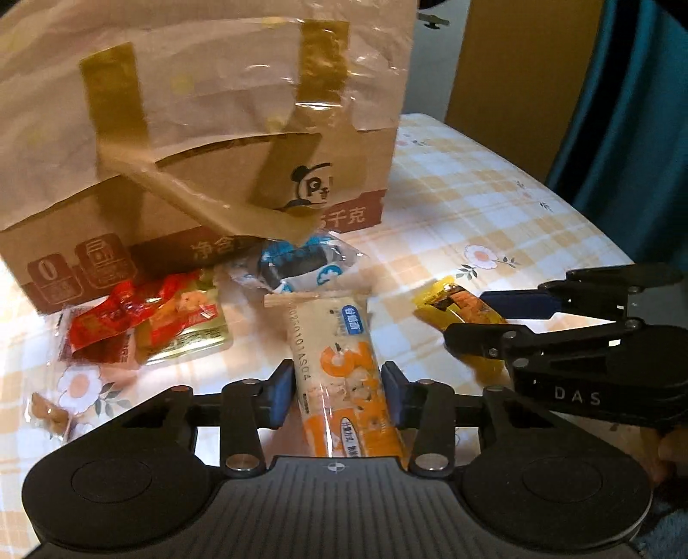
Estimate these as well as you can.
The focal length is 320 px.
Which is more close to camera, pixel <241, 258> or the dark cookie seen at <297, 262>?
the dark cookie seen at <297, 262>
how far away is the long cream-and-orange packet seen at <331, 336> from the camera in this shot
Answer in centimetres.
~14.1 cm
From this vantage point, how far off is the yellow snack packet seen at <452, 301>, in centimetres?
~18.7 cm
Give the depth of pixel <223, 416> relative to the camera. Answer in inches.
~3.0 in
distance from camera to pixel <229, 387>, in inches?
~3.8 in
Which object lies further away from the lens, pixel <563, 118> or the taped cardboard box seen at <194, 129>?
pixel <563, 118>
